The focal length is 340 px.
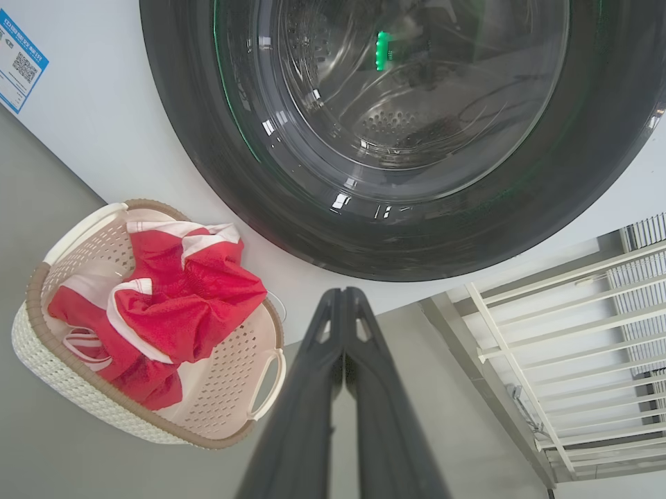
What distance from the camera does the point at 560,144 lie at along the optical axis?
322mm

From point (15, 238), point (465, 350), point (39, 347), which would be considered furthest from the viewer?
point (465, 350)

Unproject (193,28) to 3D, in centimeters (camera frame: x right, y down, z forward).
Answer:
(-13.2, -20.9, 31.2)

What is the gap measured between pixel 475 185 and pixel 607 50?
161 mm

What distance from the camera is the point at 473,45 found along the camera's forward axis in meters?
0.320

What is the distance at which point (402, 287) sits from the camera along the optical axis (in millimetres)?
499

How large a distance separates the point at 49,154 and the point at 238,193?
12.31 inches

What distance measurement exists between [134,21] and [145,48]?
0.043 meters

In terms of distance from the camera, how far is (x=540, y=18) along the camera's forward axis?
0.287 m

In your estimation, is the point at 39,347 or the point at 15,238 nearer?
the point at 39,347

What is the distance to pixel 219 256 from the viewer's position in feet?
1.346

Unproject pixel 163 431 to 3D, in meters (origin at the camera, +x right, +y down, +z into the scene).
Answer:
(-0.165, 0.178, 0.333)

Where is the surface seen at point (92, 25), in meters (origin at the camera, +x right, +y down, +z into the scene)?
(-0.260, -0.243, 0.352)

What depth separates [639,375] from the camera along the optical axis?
1526mm

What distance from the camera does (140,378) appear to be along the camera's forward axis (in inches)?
14.88

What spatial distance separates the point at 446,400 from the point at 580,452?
1196 mm

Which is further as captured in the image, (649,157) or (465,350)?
(465,350)

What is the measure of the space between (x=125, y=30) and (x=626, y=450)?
8.698 ft

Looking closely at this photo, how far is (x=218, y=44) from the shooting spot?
0.322 metres

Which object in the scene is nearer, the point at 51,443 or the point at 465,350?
the point at 51,443

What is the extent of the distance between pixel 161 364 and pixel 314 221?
9.42 inches

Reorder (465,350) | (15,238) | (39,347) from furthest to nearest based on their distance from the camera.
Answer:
(465,350), (15,238), (39,347)

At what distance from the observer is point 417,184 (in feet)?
1.363
